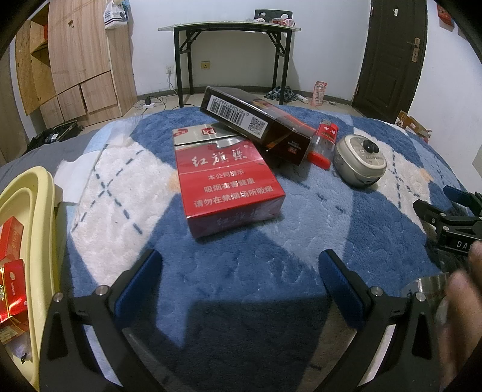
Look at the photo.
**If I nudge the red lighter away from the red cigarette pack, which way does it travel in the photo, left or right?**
Right.

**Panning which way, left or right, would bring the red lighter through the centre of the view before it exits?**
Right.

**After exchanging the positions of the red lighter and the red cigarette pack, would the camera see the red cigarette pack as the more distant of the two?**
Yes.

